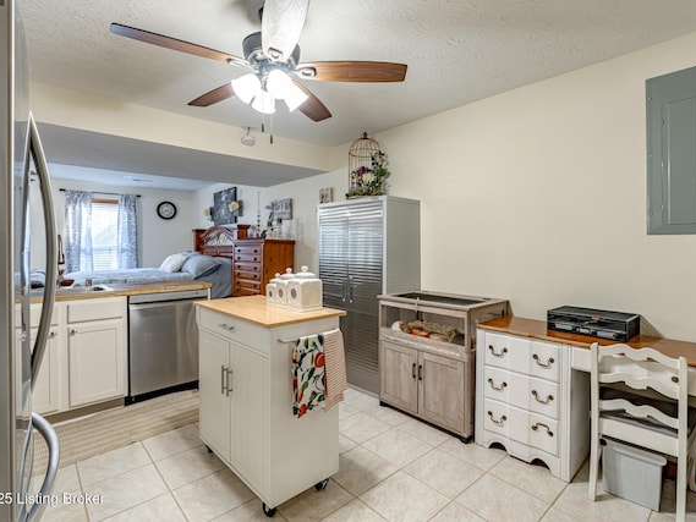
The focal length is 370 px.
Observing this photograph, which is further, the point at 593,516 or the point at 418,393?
the point at 418,393

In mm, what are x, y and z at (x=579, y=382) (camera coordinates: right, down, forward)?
(1355, 709, 2103)

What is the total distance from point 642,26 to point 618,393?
2.00m

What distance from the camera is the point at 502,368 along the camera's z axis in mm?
2305

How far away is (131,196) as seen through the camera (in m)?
7.43

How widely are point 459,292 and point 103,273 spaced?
5.16 m

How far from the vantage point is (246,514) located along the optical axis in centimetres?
183

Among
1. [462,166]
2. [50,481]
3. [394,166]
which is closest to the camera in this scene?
[50,481]

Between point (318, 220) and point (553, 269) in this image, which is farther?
point (318, 220)

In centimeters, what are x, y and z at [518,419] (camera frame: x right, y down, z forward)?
(106, 99, 224)

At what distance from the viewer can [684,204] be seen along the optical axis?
6.53ft

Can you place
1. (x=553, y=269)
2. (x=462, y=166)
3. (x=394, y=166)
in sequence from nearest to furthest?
(x=553, y=269) → (x=462, y=166) → (x=394, y=166)

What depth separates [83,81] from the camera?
100 inches

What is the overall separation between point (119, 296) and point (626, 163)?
3754 mm

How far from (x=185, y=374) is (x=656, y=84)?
4.06 metres

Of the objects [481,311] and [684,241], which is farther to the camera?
[481,311]

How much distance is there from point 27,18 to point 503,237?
309 cm

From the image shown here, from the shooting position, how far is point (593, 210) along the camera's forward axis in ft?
7.63

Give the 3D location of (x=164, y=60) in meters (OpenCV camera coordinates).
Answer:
(-1.12, -1.23, 2.28)

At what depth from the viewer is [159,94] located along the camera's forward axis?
277 cm

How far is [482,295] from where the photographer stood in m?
2.91

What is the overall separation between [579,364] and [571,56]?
1847 millimetres

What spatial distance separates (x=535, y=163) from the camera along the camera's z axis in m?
2.59
